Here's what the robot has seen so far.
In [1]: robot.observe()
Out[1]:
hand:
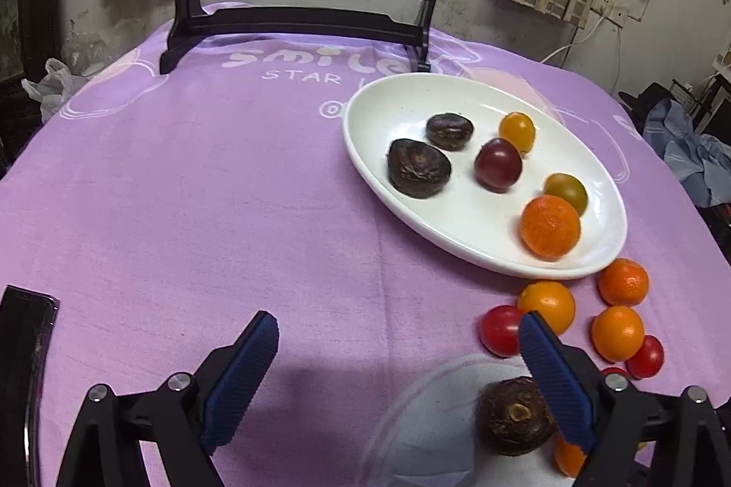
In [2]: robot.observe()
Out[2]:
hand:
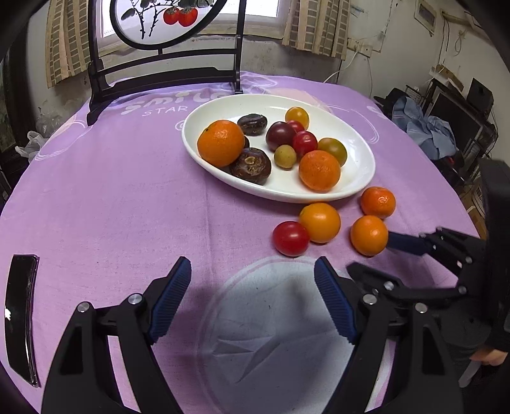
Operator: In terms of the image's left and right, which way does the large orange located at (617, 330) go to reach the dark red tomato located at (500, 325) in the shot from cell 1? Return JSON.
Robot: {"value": "left"}
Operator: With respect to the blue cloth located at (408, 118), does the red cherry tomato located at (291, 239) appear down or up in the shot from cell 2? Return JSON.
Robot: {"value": "down"}
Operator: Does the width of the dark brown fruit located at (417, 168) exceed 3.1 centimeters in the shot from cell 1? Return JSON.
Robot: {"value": true}
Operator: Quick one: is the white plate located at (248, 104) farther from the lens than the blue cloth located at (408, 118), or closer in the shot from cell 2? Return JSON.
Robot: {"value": "closer"}
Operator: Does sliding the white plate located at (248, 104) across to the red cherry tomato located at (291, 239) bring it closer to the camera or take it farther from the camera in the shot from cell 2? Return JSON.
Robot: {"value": "closer"}
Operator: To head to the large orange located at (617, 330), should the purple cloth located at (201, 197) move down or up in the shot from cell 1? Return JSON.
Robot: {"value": "down"}
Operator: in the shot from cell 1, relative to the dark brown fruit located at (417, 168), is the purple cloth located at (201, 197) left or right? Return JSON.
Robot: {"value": "left"}
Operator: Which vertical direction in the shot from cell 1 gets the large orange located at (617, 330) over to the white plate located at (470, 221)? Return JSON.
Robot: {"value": "up"}
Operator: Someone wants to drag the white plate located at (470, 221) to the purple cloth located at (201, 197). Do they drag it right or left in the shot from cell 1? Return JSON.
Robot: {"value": "left"}
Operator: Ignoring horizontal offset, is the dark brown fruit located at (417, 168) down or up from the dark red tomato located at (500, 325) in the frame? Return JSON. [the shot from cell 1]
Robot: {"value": "up"}
